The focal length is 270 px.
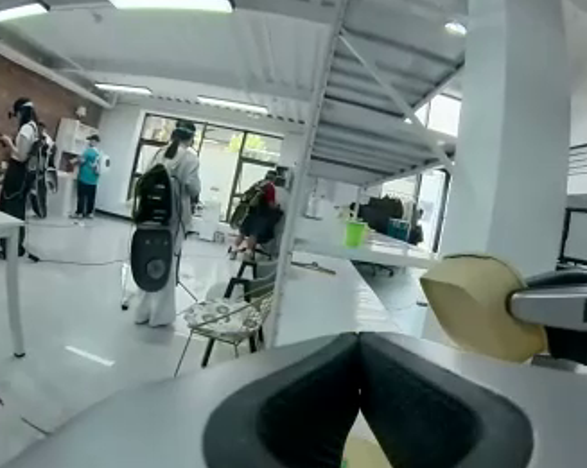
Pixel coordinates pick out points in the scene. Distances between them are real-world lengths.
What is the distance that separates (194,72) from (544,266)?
191.61 inches

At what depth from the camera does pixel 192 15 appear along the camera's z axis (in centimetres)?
246.5

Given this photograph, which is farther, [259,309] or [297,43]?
[297,43]

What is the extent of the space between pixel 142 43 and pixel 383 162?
394.8cm

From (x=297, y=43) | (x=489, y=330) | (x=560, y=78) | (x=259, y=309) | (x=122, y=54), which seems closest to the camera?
(x=489, y=330)

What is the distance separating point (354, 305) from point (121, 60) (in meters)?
5.144

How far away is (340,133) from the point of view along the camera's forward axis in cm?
112.3

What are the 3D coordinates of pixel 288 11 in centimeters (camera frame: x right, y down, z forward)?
(-13.7, -202.3, 203.3)

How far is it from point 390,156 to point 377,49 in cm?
55.9

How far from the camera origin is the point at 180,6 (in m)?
1.847

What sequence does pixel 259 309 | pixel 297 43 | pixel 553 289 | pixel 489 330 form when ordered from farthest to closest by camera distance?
1. pixel 297 43
2. pixel 259 309
3. pixel 489 330
4. pixel 553 289

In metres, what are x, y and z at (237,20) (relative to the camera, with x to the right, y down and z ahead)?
(-0.710, -2.288, 2.470)

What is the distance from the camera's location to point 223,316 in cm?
147.9

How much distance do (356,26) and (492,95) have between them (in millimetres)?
722

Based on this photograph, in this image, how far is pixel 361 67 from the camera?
126.2cm

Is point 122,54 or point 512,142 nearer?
point 512,142

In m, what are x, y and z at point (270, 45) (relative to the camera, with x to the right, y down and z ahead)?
(-0.373, -2.288, 2.902)

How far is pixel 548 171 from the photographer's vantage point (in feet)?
1.591

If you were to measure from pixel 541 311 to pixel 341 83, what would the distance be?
1.675 meters

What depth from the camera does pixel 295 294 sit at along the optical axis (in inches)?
60.33

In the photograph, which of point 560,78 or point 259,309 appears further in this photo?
point 259,309

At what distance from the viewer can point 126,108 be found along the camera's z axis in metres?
5.035

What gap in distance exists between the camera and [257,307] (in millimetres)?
1626
